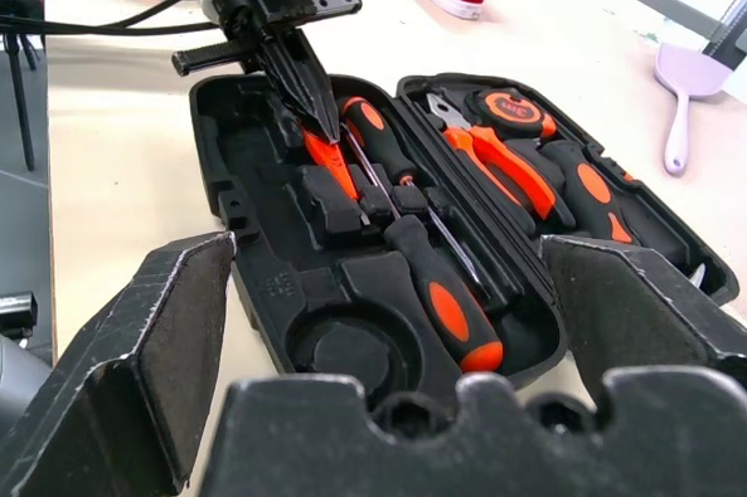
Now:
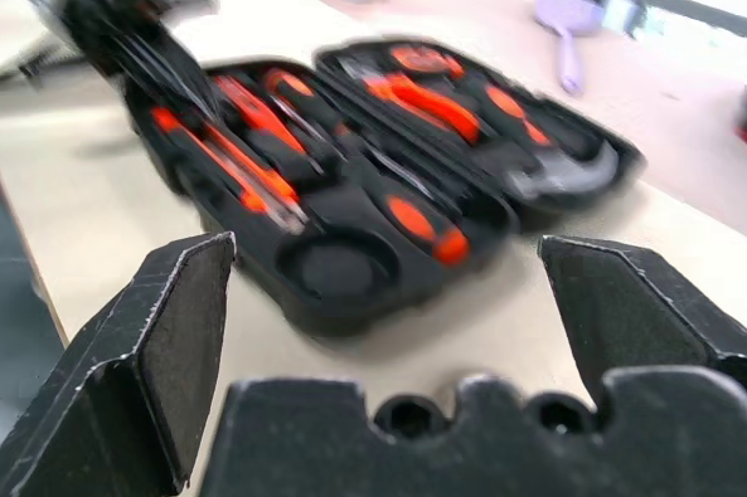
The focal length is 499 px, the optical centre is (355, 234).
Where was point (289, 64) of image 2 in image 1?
[370, 90]
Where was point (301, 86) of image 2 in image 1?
[376, 118]
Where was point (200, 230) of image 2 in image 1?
hidden
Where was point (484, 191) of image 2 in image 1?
[538, 292]
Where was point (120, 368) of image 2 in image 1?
on the gripper
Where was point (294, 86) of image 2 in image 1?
[368, 116]
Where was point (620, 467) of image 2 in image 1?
on the gripper
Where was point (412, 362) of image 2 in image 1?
hidden
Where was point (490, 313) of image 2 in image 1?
hidden
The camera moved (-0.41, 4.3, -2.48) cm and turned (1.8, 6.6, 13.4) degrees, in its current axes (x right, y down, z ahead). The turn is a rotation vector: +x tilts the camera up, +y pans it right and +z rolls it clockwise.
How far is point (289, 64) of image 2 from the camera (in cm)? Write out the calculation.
In image 1: (370, 90)
Lens distortion: small
Corrected for the turn = (370, 90) rotated by (-1.8, -6.6, -13.4) degrees = (281, 113)
Disparity in y = 113 - 64 = 49 px
Pixels from centre = 113 - 234 = -121 px
Depth = (focal length · move down - pixels from centre · move ahead) / disparity = (499 · 4.3 - (-121) · (-2.48)) / 49 = (2145.7 - 300.08) / 49 = 1845.62 / 49 = 37.7 cm
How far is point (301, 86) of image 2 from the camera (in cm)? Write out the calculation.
In image 1: (376, 118)
Lens distortion: small
Corrected for the turn = (376, 118) rotated by (-1.8, -6.6, -13.4) degrees = (293, 139)
Disparity in y = 139 - 86 = 53 px
Pixels from centre = 139 - 234 = -95 px
Depth = (focal length · move down - pixels from centre · move ahead) / disparity = (499 · 4.3 - (-95) · (-2.48)) / 53 = (2145.7 - 235.6) / 53 = 1910.1 / 53 = 36.0 cm
